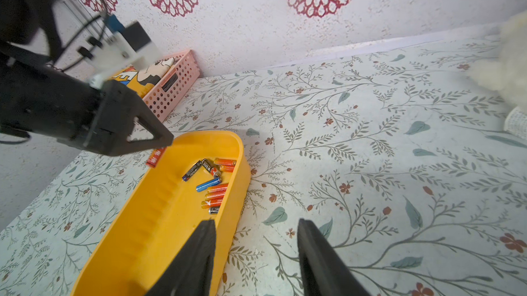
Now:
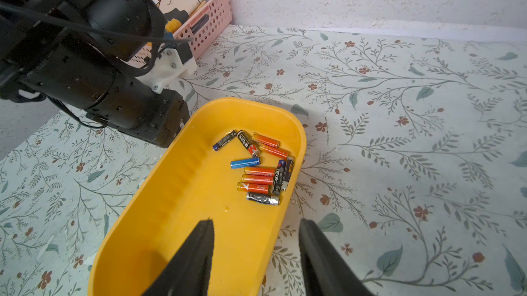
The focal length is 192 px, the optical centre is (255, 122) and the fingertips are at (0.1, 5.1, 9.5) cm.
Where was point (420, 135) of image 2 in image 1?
[341, 129]
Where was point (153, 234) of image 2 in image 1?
[130, 264]
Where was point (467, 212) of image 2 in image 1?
[377, 178]
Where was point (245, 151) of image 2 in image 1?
[208, 174]
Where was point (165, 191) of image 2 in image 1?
[140, 222]
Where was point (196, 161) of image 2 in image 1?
[167, 193]
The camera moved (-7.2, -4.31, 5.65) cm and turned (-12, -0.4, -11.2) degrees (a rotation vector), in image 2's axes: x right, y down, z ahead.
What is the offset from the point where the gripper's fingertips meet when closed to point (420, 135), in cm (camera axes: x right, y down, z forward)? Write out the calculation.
Same point in image 1: (341, 129)
Lens distortion: small
Corrected for the turn = (341, 129) rotated by (12, 0.4, 11.2) degrees = (344, 106)
Parallax in x = 344 − 420 = -76 px
Pixels from centre = 344 − 255 = 89 px
Depth = (focal length × move right − pixels from centre × move ahead) / parallax = (192 × (-7.2) − 89 × 5.65) / (-76) = (-1382.4 − 502.85) / (-76) = -1885.25 / (-76) = 24.8 cm
Right of the camera ≈ 21.3 cm
Down from the camera ≈ 1.5 cm
Offset = (right, down, depth) − fingertips = (21.3, 1.5, 24.8) − (0.1, 5.1, 9.5) = (21.2, -3.6, 15.3) cm
Is that point where the fingertips would close? no
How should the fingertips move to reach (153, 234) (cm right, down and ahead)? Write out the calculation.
Same point in image 1: (130, 264)
Lens distortion: small
Corrected for the turn = (130, 264) rotated by (12, 0.4, 11.2) degrees = (126, 187)
Parallax in y = 187 − 234 = -47 px
Pixels from centre = 187 − 122 = 65 px
Depth = (focal length × move down − pixels from centre × move ahead) / parallax = (192 × (-4.31) − 65 × 5.65) / (-47) = (-827.52 − 367.25) / (-47) = -1194.77 / (-47) = 25.4 cm
Right of the camera ≈ -13.4 cm
Down from the camera ≈ 13.8 cm
Offset = (right, down, depth) − fingertips = (-13.4, 13.8, 25.4) − (0.1, 5.1, 9.5) = (-13.5, 8.7, 15.9) cm
Is that point where the fingertips would close? no
